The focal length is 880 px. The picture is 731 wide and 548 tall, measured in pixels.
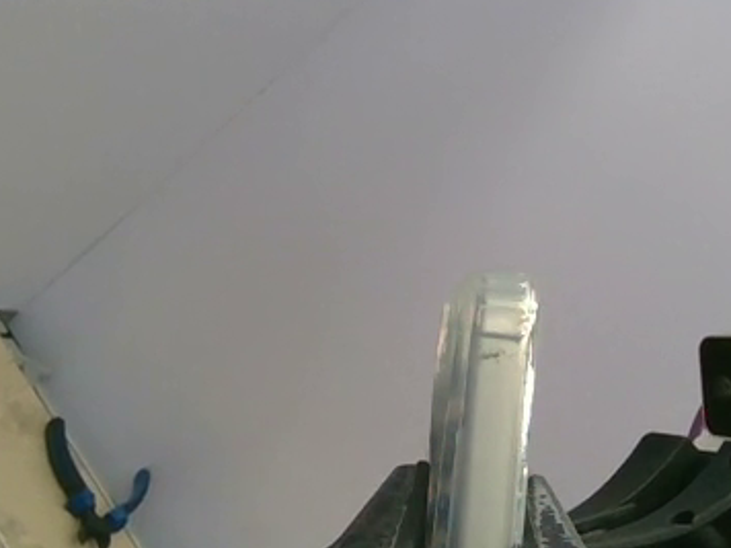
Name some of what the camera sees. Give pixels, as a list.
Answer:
- clear case (479, 397)

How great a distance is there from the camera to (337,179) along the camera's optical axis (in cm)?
90.8

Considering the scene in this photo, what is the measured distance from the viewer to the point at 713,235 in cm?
76.1

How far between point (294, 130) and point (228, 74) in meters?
0.081

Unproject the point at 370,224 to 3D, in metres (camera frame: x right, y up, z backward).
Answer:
(0.009, 0.047, -0.889)

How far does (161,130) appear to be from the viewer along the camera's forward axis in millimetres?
918

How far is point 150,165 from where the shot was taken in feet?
3.120

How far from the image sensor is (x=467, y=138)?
863 mm

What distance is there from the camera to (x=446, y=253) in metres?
0.855

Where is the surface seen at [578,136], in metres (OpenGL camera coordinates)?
(0.201, 0.130, -0.821)

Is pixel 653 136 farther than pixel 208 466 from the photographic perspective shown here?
No

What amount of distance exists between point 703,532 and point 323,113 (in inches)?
28.25

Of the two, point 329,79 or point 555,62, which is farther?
point 329,79

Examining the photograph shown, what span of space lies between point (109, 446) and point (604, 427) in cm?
51.7

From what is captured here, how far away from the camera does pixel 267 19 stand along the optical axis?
2.866ft

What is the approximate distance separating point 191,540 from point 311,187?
0.376 metres

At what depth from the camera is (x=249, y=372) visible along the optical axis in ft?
3.008

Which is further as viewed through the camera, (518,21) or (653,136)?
(518,21)
